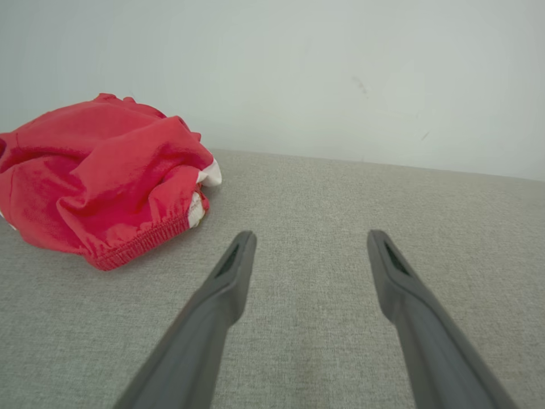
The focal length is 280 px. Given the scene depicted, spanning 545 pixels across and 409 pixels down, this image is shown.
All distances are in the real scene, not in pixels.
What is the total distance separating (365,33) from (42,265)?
1.635ft

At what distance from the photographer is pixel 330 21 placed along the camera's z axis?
429mm

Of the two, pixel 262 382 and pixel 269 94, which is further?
pixel 269 94

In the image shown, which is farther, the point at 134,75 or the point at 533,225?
the point at 134,75

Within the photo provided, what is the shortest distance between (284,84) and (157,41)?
22.6 centimetres

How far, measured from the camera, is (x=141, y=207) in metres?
0.221

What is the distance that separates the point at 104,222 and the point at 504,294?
0.931 feet

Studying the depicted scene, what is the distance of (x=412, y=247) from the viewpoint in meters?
0.210

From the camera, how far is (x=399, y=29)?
1.367 ft

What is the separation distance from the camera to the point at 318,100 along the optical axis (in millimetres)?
501

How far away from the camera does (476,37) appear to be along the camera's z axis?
406mm

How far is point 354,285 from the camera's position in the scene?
7.33 inches

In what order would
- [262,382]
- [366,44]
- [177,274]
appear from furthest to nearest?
[366,44] → [177,274] → [262,382]

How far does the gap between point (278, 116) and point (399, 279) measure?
49.2 cm

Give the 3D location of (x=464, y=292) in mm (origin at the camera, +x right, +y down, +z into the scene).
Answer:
(131, 61, 178)

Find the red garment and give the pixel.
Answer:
(95,175)

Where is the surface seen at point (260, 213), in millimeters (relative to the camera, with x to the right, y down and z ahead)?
(-10, 8, 246)

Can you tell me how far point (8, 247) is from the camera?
0.230 metres
